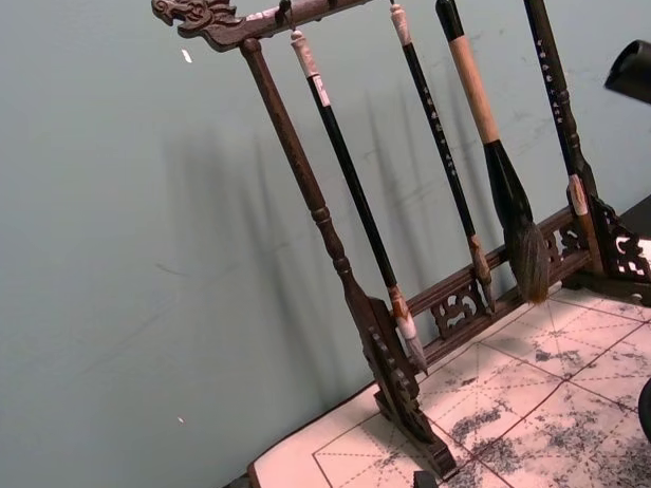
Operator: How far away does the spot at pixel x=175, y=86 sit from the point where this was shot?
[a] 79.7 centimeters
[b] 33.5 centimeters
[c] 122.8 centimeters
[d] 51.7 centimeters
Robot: [b] 33.5 centimeters
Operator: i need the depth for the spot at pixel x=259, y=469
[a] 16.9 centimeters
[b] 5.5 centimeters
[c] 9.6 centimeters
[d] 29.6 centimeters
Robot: [d] 29.6 centimeters
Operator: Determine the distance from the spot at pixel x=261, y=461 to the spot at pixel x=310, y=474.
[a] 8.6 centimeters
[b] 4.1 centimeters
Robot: [b] 4.1 centimeters
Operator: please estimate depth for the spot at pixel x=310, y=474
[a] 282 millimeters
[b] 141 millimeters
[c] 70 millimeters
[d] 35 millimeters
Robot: [a] 282 millimeters
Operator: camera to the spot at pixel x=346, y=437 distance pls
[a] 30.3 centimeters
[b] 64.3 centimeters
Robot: [a] 30.3 centimeters
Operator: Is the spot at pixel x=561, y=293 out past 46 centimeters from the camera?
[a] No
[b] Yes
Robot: [a] No
